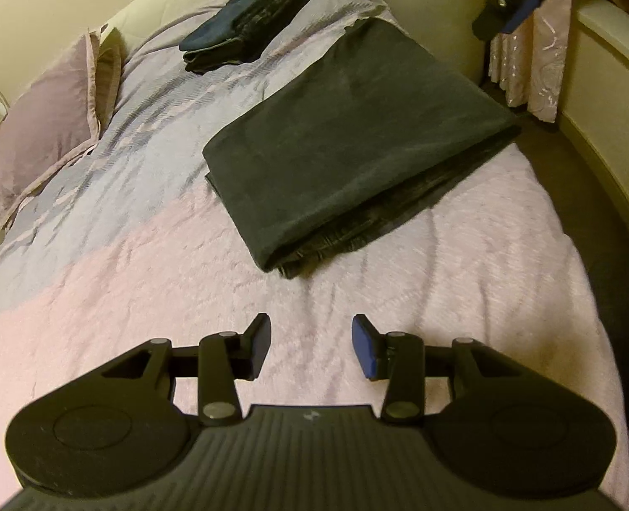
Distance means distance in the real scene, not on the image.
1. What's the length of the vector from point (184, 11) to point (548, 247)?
106.7 cm
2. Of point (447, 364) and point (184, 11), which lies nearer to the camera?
point (447, 364)
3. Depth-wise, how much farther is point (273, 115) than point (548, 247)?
11.2 cm
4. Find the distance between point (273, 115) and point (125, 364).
29.9 cm
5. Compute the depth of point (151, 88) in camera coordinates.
60.9 cm
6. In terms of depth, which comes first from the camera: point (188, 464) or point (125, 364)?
point (188, 464)
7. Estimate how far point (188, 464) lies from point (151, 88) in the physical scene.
81.2 cm
